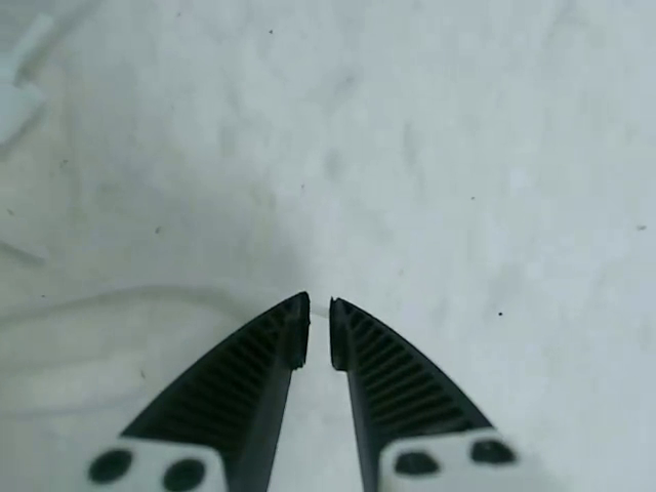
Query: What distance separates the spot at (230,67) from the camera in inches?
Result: 6.0
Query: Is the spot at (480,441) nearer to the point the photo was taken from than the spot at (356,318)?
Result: Yes
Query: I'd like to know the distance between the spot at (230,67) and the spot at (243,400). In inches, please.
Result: 4.3
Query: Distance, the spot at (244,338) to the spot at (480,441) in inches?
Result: 2.3
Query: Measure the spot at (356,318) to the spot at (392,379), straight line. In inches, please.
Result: 1.0
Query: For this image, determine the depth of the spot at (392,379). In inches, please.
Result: 3.9
